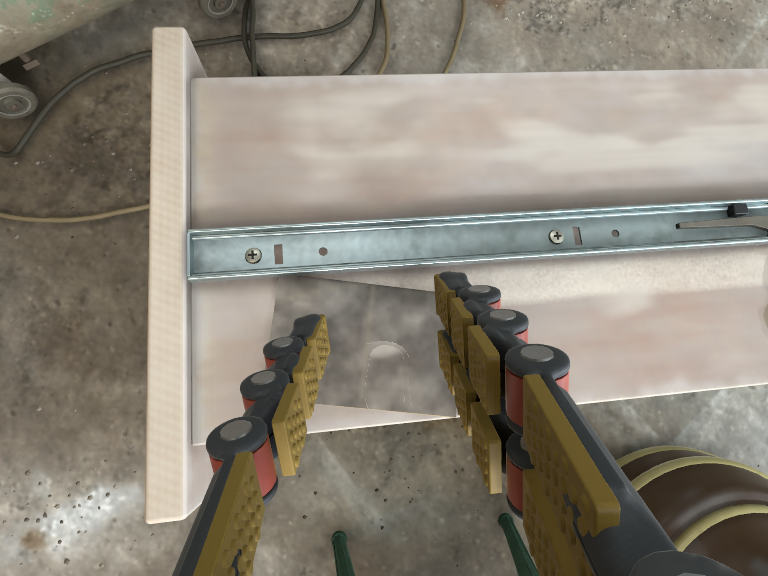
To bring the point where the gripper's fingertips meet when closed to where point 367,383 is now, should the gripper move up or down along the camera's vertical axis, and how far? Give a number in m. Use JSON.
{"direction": "down", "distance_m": 0.023}

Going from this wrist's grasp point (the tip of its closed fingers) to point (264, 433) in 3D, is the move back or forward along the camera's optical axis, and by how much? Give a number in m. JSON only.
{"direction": "back", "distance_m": 0.062}

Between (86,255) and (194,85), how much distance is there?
851 millimetres

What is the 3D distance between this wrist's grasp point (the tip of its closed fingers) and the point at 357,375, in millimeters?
46

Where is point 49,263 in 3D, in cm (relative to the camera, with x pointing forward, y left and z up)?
(88.7, 70.3, 5.2)

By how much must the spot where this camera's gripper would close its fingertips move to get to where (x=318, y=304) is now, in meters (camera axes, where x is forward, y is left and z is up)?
(0.044, 0.033, 0.015)

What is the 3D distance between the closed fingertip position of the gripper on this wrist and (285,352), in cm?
3.9

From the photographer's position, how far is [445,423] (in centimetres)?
93.1

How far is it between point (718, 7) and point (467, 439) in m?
1.311

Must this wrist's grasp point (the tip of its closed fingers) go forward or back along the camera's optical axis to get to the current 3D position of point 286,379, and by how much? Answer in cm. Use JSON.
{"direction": "back", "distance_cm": 3.7}

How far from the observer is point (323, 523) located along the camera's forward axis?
34.73 inches

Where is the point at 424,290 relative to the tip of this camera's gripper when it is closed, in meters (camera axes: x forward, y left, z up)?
(0.051, -0.021, 0.022)

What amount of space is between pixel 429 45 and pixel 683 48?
67.6cm

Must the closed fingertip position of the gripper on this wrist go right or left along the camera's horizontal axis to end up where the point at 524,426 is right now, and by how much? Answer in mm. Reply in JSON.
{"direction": "right", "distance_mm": 33}

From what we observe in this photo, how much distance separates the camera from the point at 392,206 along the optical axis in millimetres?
227

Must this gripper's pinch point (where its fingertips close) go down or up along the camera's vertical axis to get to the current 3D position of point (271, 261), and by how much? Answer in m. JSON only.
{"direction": "up", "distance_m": 0.037}

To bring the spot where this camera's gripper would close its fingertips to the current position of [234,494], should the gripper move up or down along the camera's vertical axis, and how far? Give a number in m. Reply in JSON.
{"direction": "down", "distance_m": 0.019}

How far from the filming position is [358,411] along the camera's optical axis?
0.204 m

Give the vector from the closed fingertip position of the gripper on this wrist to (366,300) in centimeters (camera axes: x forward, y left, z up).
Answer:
(4.6, 0.9, 1.7)

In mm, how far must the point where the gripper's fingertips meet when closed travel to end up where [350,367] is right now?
46
